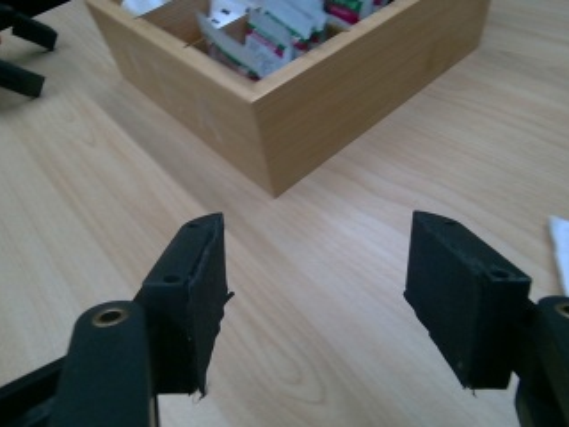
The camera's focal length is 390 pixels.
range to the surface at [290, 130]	22.5 cm
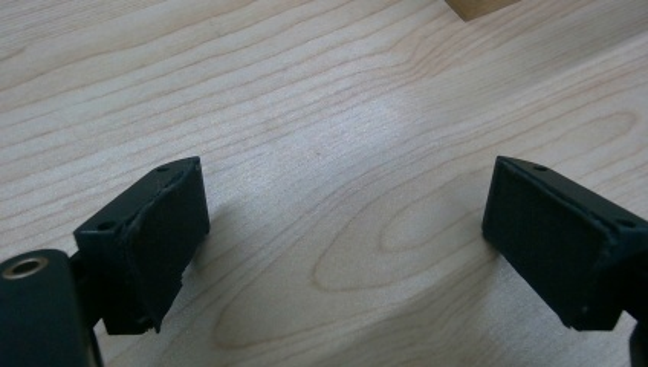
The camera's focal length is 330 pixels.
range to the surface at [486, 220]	9.6 cm
